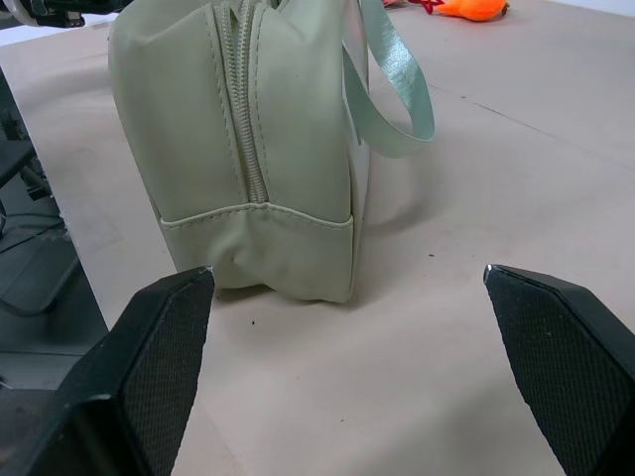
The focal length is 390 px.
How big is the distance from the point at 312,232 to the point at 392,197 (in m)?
0.116

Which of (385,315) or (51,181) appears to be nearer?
(385,315)

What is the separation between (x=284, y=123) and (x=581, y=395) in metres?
0.131

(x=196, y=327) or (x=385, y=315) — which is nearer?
(x=196, y=327)

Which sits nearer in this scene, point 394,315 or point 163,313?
point 163,313

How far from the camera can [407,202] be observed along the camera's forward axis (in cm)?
27.8

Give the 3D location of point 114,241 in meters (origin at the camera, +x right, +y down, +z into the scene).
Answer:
(-0.141, 0.002, 0.278)

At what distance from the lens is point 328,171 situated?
165mm

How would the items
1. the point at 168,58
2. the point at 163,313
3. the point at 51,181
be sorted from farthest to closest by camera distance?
the point at 51,181
the point at 168,58
the point at 163,313

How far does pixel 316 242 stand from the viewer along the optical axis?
7.45 inches

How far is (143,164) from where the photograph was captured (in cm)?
17.1

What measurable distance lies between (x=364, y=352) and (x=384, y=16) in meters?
0.204

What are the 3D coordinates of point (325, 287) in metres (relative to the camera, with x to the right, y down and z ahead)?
(0.007, 0.026, 0.210)

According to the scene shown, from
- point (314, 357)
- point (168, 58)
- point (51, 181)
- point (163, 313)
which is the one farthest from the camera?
point (51, 181)

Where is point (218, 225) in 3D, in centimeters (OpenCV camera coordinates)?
(-4.5, -0.6, 18.8)

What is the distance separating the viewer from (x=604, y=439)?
6.1 centimetres

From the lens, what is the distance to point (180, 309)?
0.078 m

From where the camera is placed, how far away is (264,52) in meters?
0.150

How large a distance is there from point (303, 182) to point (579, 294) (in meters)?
0.115

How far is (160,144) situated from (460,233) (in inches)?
7.33

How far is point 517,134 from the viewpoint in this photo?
0.340 m

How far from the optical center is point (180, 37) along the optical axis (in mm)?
150

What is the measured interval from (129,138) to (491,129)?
0.305m
